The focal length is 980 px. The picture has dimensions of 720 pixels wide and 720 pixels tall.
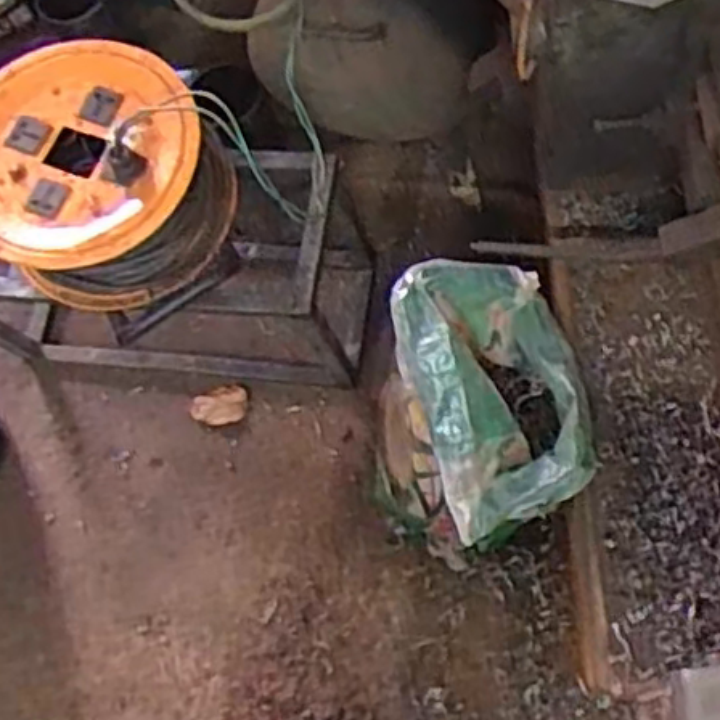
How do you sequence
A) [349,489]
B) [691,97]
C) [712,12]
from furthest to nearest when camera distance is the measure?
1. [349,489]
2. [691,97]
3. [712,12]

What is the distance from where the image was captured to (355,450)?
146.0 centimetres

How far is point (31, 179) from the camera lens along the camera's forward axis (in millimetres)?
1120

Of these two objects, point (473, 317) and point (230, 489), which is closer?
point (473, 317)

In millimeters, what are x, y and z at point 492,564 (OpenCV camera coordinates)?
(186, 277, 1374)

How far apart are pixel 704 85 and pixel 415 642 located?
2.790 ft

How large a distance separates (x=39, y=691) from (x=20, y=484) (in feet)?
0.937

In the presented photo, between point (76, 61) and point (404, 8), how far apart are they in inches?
15.99

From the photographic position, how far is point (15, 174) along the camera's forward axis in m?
1.126

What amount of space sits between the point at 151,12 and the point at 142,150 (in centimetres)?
63.3

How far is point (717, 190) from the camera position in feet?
2.867

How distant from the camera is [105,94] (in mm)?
1129

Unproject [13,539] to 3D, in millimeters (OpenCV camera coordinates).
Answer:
(-486, 247, 1527)

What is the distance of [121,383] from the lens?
1.558 meters

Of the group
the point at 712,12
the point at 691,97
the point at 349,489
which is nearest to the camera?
the point at 712,12

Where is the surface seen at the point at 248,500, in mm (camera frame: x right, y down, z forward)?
(-155, 198, 1492)

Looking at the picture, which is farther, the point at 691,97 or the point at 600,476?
the point at 600,476

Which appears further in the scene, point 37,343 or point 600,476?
point 37,343

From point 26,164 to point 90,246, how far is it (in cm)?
13.0

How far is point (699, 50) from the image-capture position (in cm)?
83.0

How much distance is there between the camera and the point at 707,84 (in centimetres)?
86.4

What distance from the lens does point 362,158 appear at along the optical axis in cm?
155.5

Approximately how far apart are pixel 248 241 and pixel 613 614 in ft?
2.769
